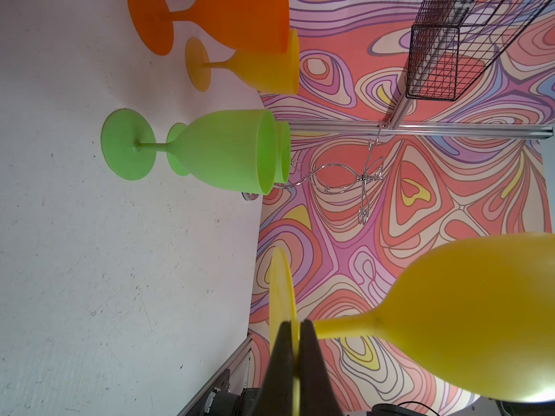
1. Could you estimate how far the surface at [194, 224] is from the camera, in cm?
Approx. 42.4 cm
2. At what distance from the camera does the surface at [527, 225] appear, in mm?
Approx. 703 mm
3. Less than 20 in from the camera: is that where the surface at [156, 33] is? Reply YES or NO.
YES
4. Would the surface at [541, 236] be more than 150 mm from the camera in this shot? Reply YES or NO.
NO
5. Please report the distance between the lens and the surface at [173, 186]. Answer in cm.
Approx. 36.2 cm
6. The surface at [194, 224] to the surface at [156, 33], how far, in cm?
Approx. 26.6 cm
